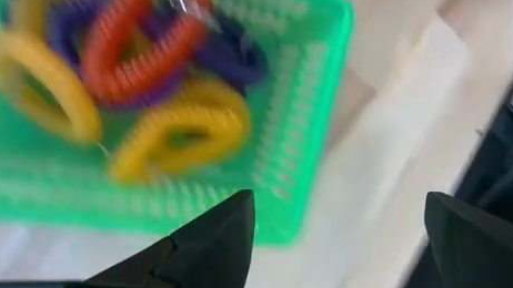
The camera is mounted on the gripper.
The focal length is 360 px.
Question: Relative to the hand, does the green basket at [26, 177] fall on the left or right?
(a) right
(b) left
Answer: (b) left

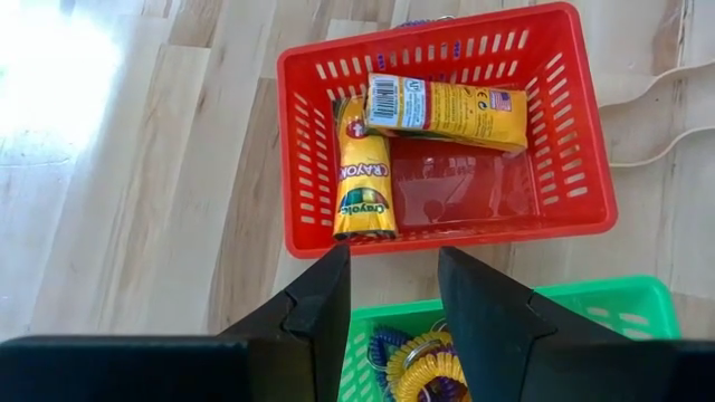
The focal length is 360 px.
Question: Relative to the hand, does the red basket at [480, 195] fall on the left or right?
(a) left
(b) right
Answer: (b) right

